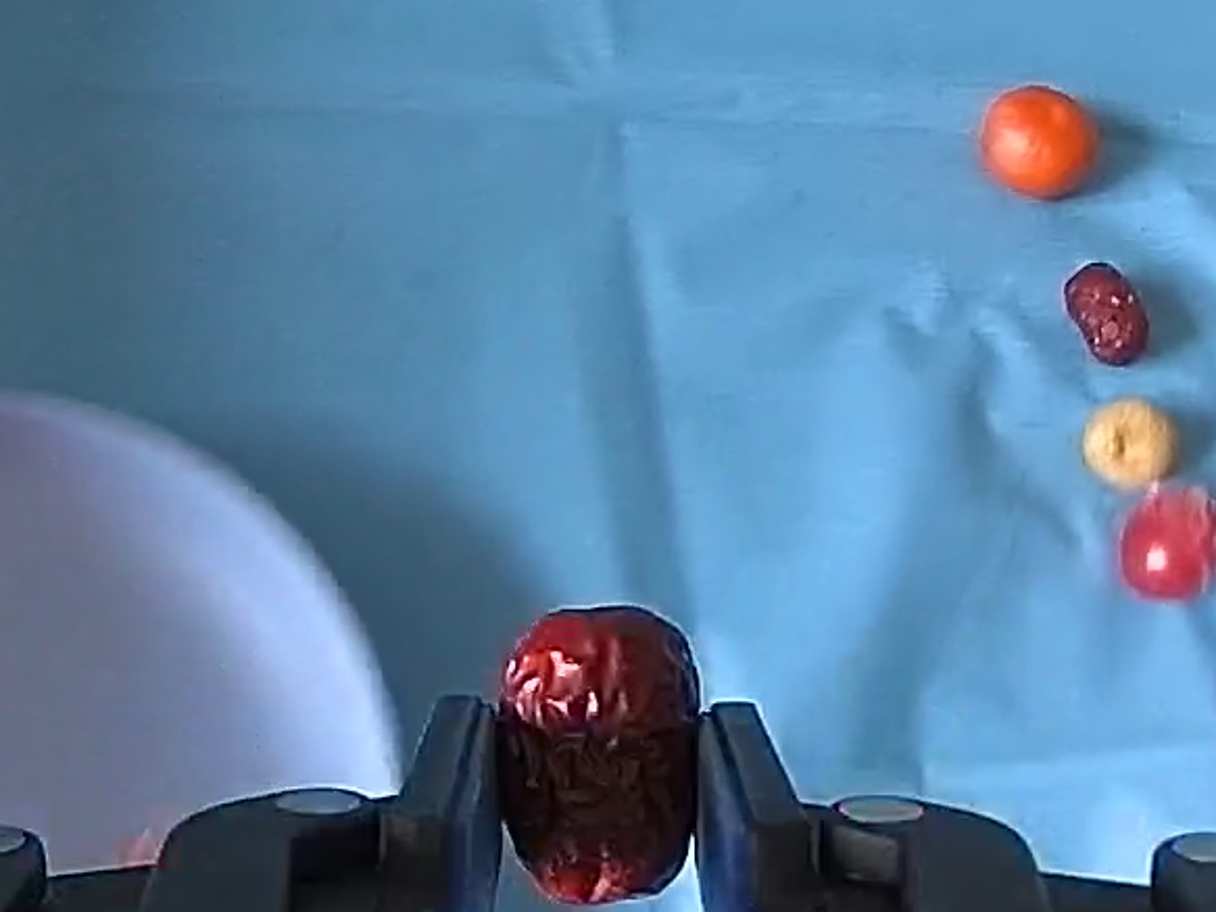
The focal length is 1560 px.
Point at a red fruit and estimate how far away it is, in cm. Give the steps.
Position in the image: (597, 696)
Opposite edges: (599, 608), (599, 902)
Size in the image = 902 - 608 = 294 px
Real size ~ 2.8 cm
Depth = focal length * real size / size in the image = 1560 * 2.8 / 294 = 14.9 cm
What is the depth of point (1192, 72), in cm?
53.0
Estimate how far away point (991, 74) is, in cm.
50.9
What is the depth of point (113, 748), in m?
0.322
